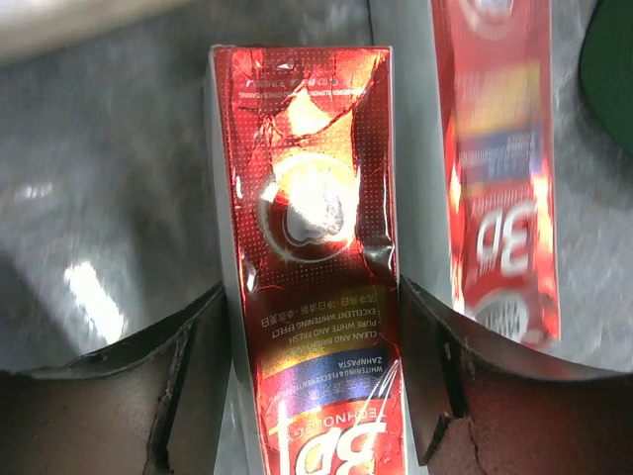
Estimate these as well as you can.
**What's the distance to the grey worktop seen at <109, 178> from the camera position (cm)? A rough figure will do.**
14 centimeters.

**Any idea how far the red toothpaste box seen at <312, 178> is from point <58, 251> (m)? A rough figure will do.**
0.09 meters.

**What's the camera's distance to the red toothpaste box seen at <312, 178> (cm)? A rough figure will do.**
12 centimeters.

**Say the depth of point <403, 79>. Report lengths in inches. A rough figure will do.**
6 inches.

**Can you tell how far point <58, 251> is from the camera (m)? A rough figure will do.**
0.13 meters.

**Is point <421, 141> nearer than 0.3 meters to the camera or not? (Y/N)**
Y.

